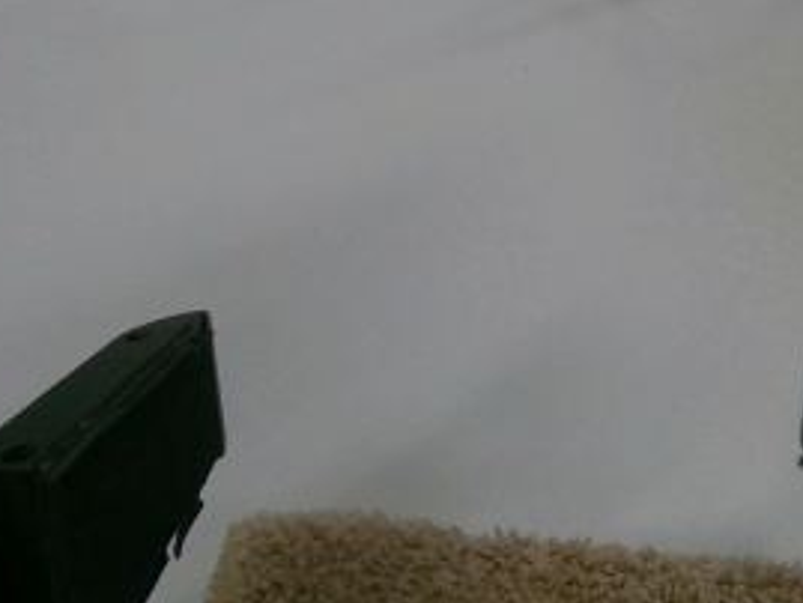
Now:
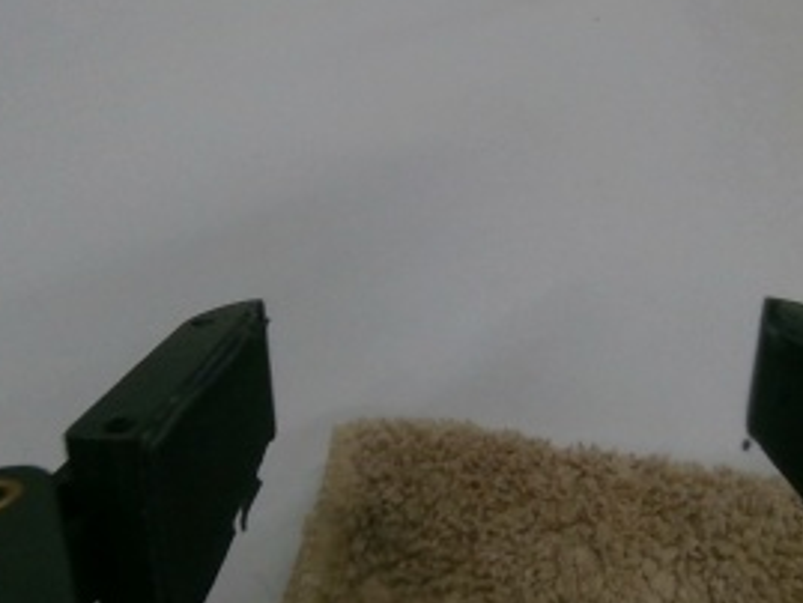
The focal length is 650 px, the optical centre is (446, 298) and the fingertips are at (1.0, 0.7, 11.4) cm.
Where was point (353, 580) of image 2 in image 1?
out of view
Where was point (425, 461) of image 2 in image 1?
[322, 563]
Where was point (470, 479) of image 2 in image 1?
[370, 581]
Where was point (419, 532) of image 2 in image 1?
out of view
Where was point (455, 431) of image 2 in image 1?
[358, 525]
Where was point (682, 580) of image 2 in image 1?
out of view
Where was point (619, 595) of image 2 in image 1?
out of view
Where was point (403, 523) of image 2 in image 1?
out of view
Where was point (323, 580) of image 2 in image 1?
out of view
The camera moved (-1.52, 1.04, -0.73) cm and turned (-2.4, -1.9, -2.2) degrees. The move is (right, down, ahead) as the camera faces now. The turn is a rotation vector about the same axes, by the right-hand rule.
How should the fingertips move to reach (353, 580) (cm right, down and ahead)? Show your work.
In image 1: out of view, so can't triangulate
Depth by eye ≈ 12.3 cm
Right of the camera = (x - centre x) × depth / focal length = (353 - 446) × 12.3 / 650 = -1.8 cm
Down from the camera = (y - centre y) × depth / focal length = (580 - 298) × 12.3 / 650 = 5.3 cm
Offset = (right, down, depth) - fingertips = (-1.8, 5.3, 12.3) - (1.0, 0.7, 11.4) = (-2.8, 4.6, 0.9) cm
Is that point where the fingertips would close? no
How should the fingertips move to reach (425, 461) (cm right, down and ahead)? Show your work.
In image 1: (322, 563)
Lens distortion: small
Corrected for the turn = (322, 563) rotated by (2.4, 1.9, 2.2) degrees = (337, 526)
Parallax in x = 337 - 425 = -88 px
Pixels from centre = 337 - 446 = -109 px
Depth = (focal length × move right - pixels from centre × move ahead) / parallax = (650 × (-1.52) - (-109) × (-0.73)) / (-88) = (-988 - 79.57) / (-88) = -1067.57 / (-88) = 12.1 cm
Right of the camera = (x - centre x) × depth / focal length = (425 - 446) × 12.1 / 650 = -0.4 cm
Down from the camera = (y - centre y) × depth / focal length = (461 - 298) × 12.1 / 650 = 3.0 cm
Offset = (right, down, depth) - fingertips = (-0.4, 3.0, 12.1) - (1.0, 0.7, 11.4) = (-1.4, 2.3, 0.7) cm
Is that point where the fingertips would close? no
